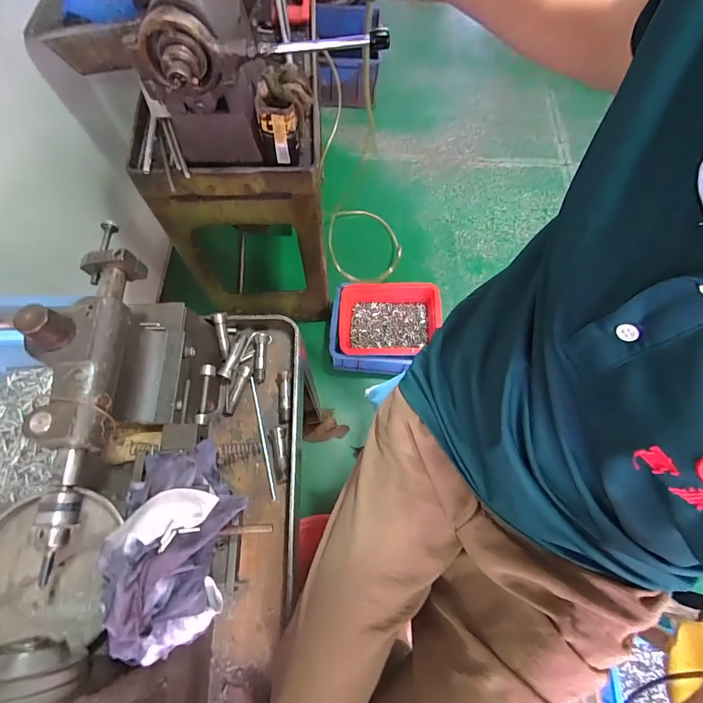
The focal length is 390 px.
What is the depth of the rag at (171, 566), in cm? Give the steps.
Opposite edges: (196, 444), (147, 666)
Physical span ~ 19.8 cm
Span in pixels = sqrt((196 - 147)**2 + (666 - 444)**2) = 227 px
Distance from the camera = focal length * physical span / span in pixels = 390 * 19.8 / 227 = 34.0 cm
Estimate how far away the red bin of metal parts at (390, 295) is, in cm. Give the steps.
Opposite edges: (338, 318), (442, 318)
Physical span ~ 33.1 cm
Span in pixels = 442 - 338 = 104 px
Distance from the camera = focal length * physical span / span in pixels = 390 * 33.1 / 104 = 124.1 cm
